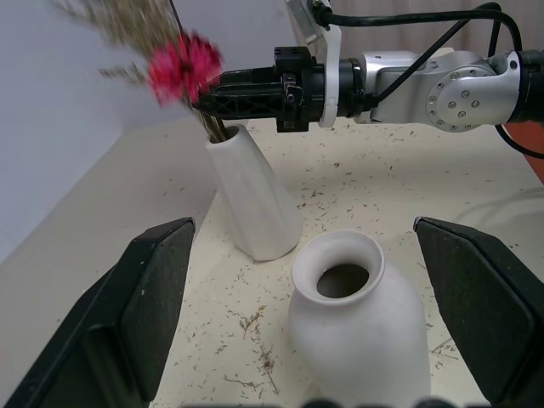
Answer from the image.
Is the short vase at (358,331) more distant from the camera than 100 mm?
yes

Depth ordering question: the spot at pixel (272,284) in front of the spot at pixel (52,228) relative to the camera?
yes

I'm wondering how far the spot at pixel (440,376) is from the short vase at (358,331).
113 mm

Range to the spot at pixel (218,225)?
440 mm

Let me know the depth of the spot at pixel (126,14).
250 mm

